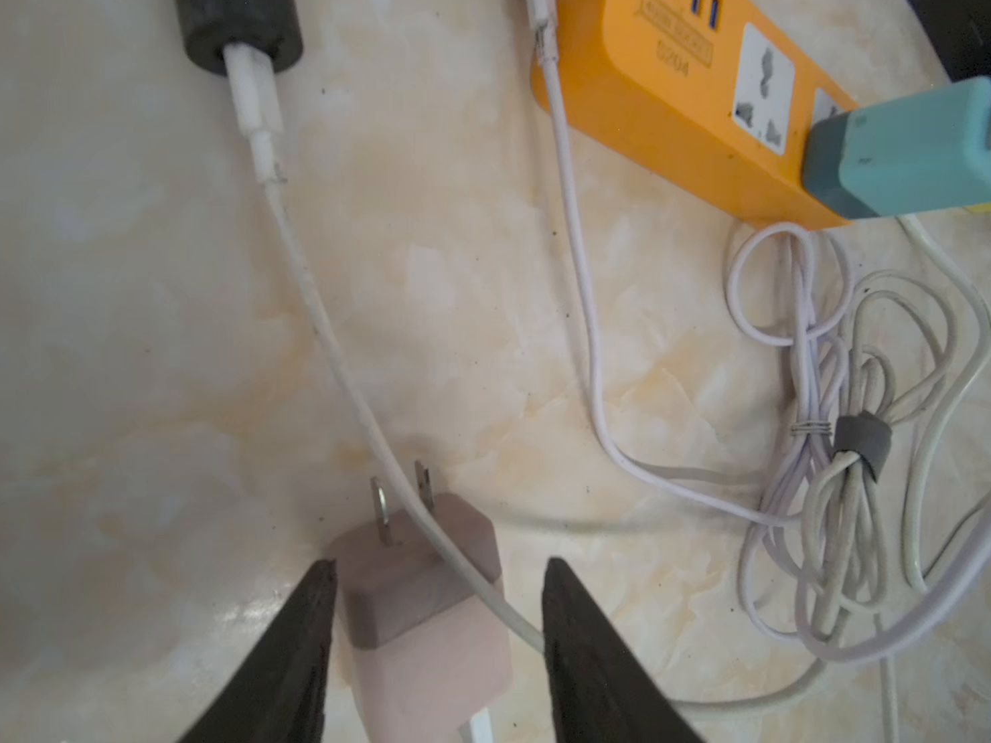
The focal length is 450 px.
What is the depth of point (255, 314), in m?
0.11
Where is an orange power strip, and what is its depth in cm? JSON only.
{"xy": [691, 86], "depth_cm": 13.9}
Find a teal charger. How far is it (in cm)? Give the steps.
Pixel: (896, 158)
Opposite edges: (894, 100), (923, 211)
Size in the image = √((923 - 894)² + (211 - 100)²) = 115 px
True size ≈ 3.9 cm
Distance from the camera = focal length · true size / size in the image = 450 · 3.9 / 115 = 15.3 cm
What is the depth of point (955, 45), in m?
0.29
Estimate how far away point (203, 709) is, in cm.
10.9
